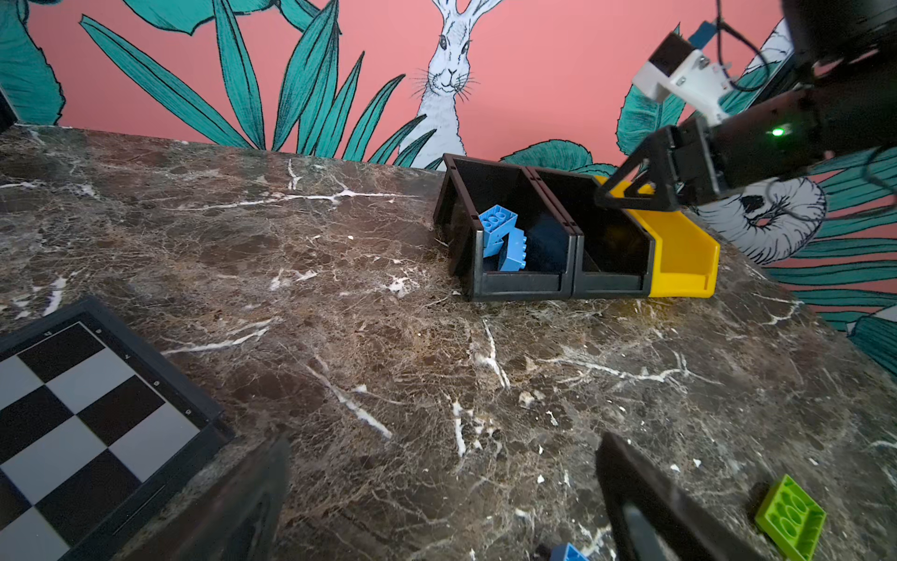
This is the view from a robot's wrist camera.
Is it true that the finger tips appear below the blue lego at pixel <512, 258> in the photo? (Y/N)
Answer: Y.
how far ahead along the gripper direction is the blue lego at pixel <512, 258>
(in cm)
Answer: Measured along the approach axis, the fingertips are short of the blue lego at pixel <512, 258> by 26.6 cm.
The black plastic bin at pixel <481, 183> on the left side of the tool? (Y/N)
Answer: N
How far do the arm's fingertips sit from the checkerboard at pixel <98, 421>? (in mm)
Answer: The distance from the fingertips to the checkerboard at pixel <98, 421> is 194 mm.
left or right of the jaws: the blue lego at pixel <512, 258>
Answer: Aligning the TCP with the blue lego at pixel <512, 258> requires a shift to the right.
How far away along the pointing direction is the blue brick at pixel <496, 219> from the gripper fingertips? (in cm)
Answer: In the gripper's forward direction, the gap from the tips to the blue brick at pixel <496, 219> measures 30.1 cm.
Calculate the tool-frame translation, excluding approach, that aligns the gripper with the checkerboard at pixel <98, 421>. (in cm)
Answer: The sideways and vertical offset from the gripper's axis to the checkerboard at pixel <98, 421> is 17.8 cm to the left and 5.3 cm down.
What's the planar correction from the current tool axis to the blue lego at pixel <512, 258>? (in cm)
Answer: The sideways and vertical offset from the gripper's axis to the blue lego at pixel <512, 258> is 8.7 cm to the right and 6.2 cm down.
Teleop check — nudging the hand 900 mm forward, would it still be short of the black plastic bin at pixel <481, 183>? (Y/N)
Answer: N
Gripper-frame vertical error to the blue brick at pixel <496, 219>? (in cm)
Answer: The up/down offset of the blue brick at pixel <496, 219> from the tool axis, in the gripper's own frame, is 3.0 cm down.
